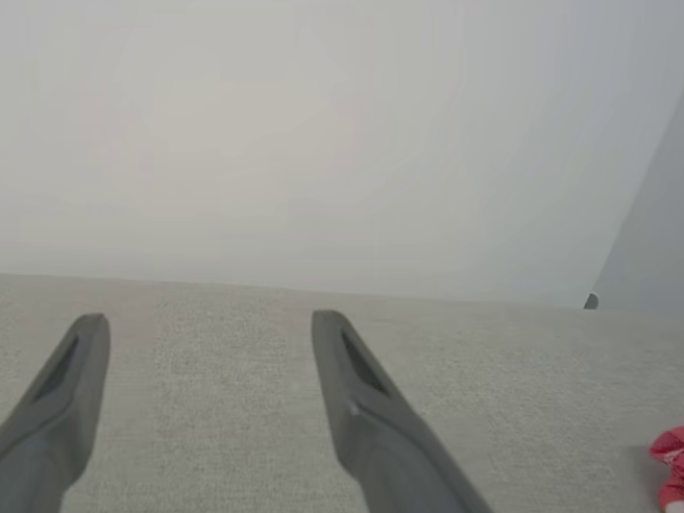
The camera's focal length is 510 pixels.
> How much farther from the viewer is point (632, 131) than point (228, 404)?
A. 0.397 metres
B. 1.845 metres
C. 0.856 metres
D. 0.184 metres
A
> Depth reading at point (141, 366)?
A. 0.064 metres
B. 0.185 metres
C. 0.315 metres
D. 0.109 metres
C
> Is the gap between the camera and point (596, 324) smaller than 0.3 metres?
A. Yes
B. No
B
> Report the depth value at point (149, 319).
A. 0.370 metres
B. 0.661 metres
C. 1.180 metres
A
